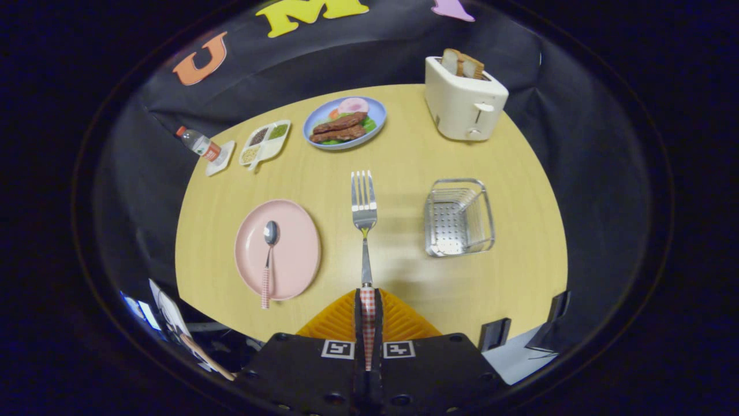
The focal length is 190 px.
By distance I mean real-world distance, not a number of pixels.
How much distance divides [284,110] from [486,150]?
0.63 metres

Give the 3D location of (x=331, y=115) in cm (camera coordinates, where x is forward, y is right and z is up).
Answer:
(41.7, -11.3, 28.9)

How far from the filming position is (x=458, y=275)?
266mm

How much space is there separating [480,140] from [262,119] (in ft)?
2.27

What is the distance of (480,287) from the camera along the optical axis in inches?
9.91

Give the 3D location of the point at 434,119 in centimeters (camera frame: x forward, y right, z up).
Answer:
(36.4, 13.8, 24.5)

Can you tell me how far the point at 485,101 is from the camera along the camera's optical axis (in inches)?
8.74

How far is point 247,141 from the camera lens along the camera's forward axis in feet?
1.42

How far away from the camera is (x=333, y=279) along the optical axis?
0.30 m

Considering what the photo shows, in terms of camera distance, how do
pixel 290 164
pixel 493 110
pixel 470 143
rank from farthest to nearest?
pixel 290 164 → pixel 470 143 → pixel 493 110

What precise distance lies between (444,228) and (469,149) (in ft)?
0.69

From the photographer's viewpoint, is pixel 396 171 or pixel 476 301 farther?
pixel 396 171

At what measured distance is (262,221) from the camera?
33.9 centimetres

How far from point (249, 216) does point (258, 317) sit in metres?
0.26

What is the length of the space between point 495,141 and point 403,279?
0.40 metres

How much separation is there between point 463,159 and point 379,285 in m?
0.32

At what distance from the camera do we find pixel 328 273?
303 mm

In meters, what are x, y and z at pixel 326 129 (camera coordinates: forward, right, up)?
(0.372, -0.109, 0.213)

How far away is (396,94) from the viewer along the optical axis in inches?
17.34

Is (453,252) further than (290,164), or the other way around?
(290,164)

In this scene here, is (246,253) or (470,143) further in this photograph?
(470,143)

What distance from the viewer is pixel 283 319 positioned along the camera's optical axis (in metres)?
0.28

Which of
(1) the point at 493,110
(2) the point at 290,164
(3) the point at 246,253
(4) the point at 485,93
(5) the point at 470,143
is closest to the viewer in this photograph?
(4) the point at 485,93
